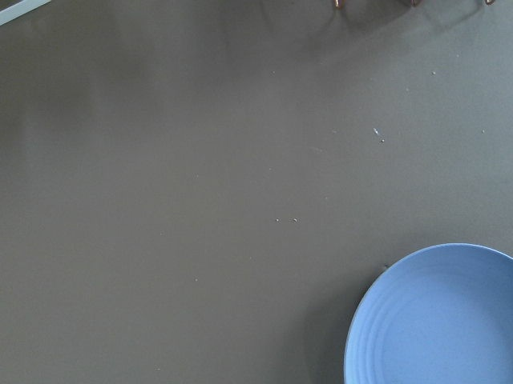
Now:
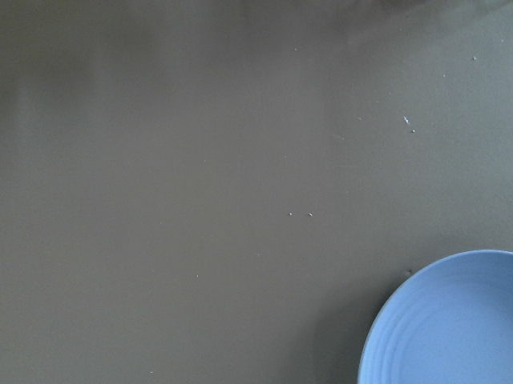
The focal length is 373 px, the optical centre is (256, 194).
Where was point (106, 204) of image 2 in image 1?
[109, 220]
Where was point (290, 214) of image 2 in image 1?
[277, 220]
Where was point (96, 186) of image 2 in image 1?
[100, 203]
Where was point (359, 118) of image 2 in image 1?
[334, 131]
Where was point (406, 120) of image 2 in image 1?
[376, 131]
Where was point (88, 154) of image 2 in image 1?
[91, 176]
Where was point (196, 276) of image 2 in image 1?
[195, 280]
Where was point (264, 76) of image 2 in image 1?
[247, 97]
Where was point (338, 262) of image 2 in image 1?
[322, 261]
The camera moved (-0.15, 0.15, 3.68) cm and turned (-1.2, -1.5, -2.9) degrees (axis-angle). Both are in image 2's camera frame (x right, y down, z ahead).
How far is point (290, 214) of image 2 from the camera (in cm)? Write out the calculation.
Match in image 1: (277, 220)
Lens distortion: small
Without the rotation = (277, 220) rotated by (1.2, 1.5, 2.9) degrees = (286, 213)
Disparity in x = 286 − 290 = -4 px, too small to triangulate
Depth by eye ≈ 32.8 cm
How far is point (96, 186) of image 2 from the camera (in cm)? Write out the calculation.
Match in image 1: (100, 203)
Lens distortion: small
Without the rotation = (100, 203) rotated by (1.2, 1.5, 2.9) degrees = (111, 188)
Disparity in x = 111 − 96 = 15 px
Pixels from centre = 111 − 256 = -145 px
Depth = (focal length × move right − pixels from centre × move ahead) ÷ disparity = (373 × (-0.15) − (-145) × 3.68) ÷ 15 = (-55.95 − (-533.6)) ÷ 15 = 477.65 ÷ 15 = 31.8 cm
